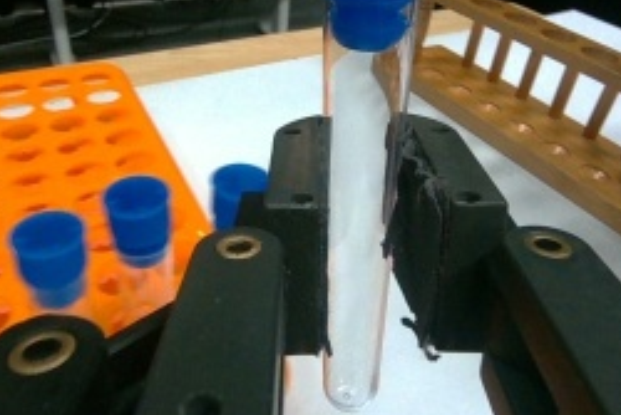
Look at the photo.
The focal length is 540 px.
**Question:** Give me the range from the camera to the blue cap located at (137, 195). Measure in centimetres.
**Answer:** 13.4 centimetres.

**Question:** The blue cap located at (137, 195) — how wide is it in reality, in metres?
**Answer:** 0.014 metres.

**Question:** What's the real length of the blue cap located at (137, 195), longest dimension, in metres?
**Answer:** 0.022 metres.

